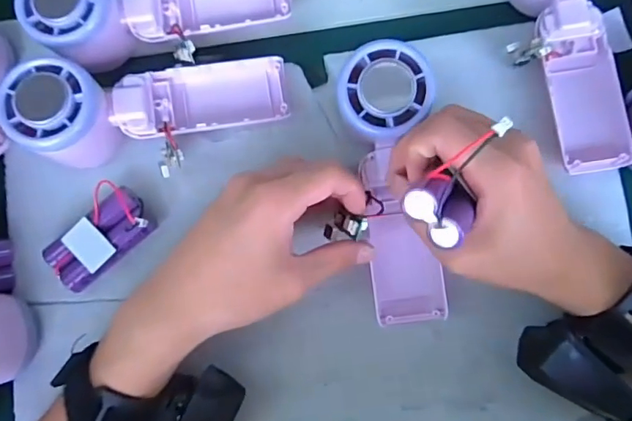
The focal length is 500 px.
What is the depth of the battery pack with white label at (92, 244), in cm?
32.3
